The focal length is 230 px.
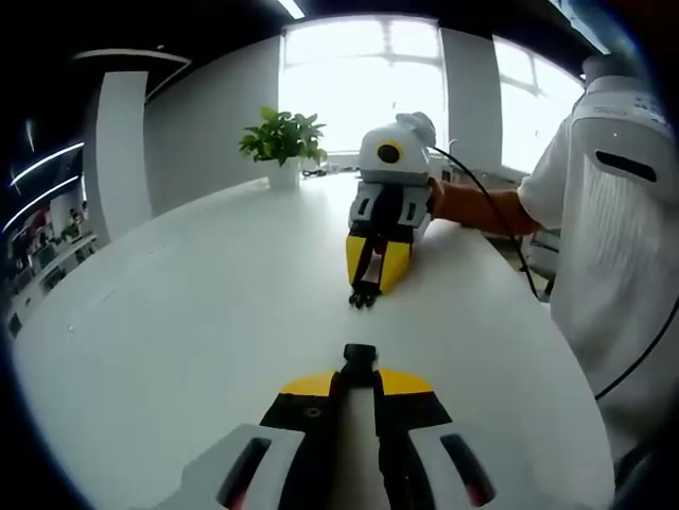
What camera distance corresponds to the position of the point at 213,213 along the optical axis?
0.56 metres

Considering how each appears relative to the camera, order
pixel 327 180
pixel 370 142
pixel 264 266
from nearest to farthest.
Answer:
pixel 370 142 < pixel 264 266 < pixel 327 180

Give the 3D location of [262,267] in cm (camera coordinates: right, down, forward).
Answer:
(-10.5, 0.1, 25.9)

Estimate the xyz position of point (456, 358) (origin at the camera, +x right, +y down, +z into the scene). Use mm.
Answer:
(74, 64, 135)

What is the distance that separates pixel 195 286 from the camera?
223 mm

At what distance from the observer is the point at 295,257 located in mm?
279

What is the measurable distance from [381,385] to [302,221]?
36.6 centimetres

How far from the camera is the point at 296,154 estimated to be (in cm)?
79.4

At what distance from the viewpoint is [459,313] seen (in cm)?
17.5

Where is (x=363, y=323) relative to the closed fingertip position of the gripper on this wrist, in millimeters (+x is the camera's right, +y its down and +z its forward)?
(13, -6, 49)

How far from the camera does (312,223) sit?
399mm

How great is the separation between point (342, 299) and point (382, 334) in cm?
5.5

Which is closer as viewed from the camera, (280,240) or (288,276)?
(288,276)

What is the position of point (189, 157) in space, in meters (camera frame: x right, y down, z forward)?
(-1.810, -1.230, 1.842)

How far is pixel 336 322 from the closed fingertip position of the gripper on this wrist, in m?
0.05

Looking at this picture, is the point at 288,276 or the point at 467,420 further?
the point at 288,276

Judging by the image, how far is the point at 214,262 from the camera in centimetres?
27.5

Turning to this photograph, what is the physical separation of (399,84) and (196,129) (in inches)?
87.83

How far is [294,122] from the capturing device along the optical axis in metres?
0.74

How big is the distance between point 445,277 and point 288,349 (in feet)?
0.56

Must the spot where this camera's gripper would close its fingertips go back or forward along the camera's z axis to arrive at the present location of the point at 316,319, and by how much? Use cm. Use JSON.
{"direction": "forward", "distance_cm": 5.5}

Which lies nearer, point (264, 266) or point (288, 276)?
point (288, 276)

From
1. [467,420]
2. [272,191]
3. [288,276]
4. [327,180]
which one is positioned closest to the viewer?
[467,420]

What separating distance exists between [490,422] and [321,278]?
0.20m

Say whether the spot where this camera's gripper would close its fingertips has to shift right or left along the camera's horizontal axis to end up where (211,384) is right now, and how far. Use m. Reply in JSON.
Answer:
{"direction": "left", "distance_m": 0.091}

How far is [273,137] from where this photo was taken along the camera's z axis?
0.72 metres

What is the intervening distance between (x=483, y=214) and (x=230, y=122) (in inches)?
98.82
